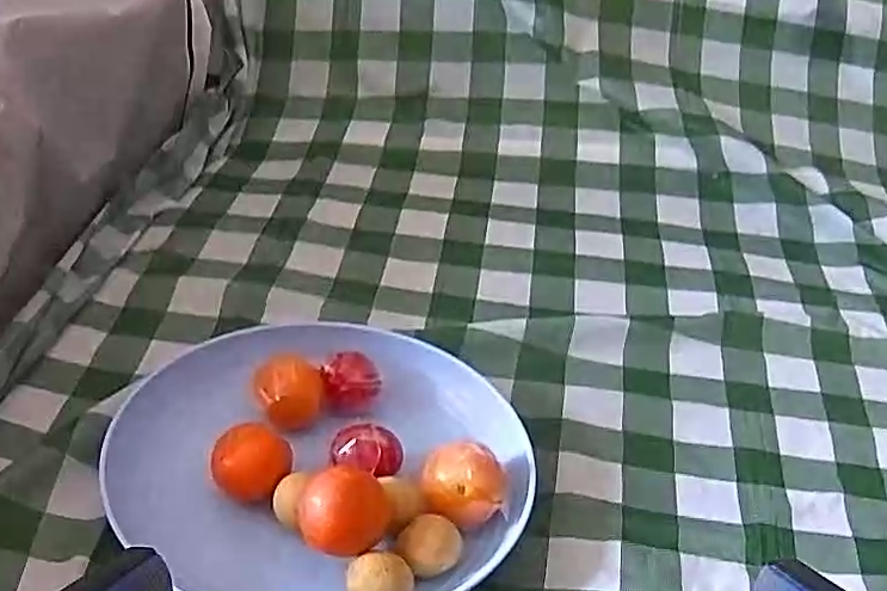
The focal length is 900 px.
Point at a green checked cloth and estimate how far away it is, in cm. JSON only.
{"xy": [712, 268], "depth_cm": 60.2}
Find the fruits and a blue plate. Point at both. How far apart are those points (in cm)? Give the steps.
Fruits: at (353, 476), depth ≈ 36.4 cm
Blue plate: at (186, 506), depth ≈ 38.8 cm
Difference across the image ≈ 8.3 cm
Depth difference = 38.8 − 36.4 = 2.4 cm
Distance = √(difference across the image² + depth difference²) = √(8.3² + 2.4²) = 8.6 cm
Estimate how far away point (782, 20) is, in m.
0.684
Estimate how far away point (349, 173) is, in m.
0.666
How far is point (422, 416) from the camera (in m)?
0.451
